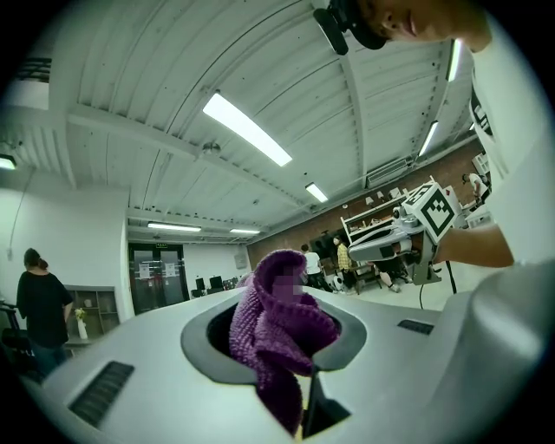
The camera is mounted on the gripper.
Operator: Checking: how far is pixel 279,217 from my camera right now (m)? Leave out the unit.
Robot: 4.460
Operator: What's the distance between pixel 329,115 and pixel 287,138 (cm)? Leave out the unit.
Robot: 67.0
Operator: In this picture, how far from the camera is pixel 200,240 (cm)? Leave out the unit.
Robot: 397.2
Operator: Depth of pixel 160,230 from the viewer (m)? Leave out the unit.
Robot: 2.758
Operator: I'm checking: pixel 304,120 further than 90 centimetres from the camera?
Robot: yes
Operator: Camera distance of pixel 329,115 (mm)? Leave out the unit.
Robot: 1414
